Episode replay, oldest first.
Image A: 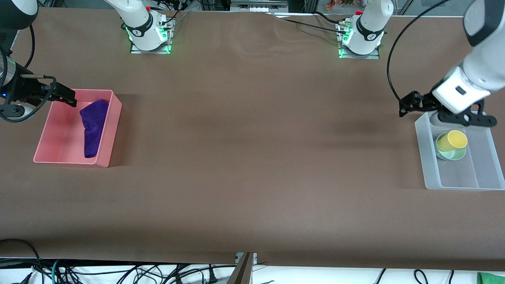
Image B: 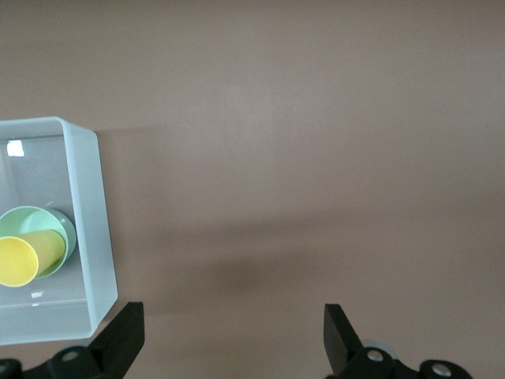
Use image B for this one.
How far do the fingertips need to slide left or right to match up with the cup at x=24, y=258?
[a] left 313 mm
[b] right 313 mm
a
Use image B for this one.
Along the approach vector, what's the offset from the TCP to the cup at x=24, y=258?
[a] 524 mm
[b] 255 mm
b
